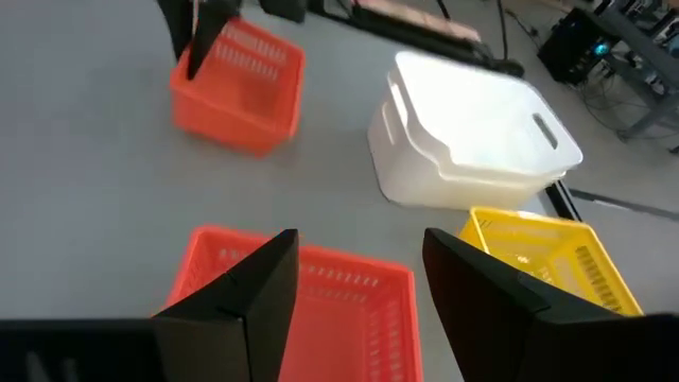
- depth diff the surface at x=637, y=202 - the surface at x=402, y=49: 1310 mm.
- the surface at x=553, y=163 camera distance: 366 mm.
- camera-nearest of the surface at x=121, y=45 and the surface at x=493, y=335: The surface at x=493, y=335.
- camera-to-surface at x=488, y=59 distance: 703 mm.
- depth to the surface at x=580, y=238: 357 mm.
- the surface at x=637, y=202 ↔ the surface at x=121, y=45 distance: 2554 mm.
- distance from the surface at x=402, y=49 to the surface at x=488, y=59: 204 mm.
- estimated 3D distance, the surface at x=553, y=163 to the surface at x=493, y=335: 367 mm.
